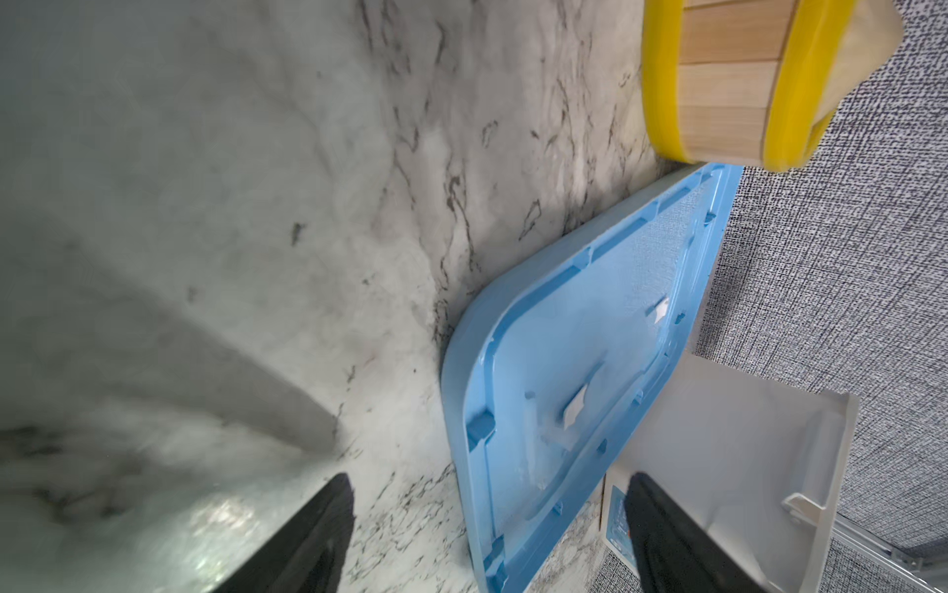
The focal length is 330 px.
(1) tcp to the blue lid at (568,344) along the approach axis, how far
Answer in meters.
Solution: Approx. 0.095 meters
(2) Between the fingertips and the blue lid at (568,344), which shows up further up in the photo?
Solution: The blue lid at (568,344)
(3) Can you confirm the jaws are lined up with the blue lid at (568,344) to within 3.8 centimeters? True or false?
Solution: False
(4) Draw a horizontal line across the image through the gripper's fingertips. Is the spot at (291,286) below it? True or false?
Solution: False
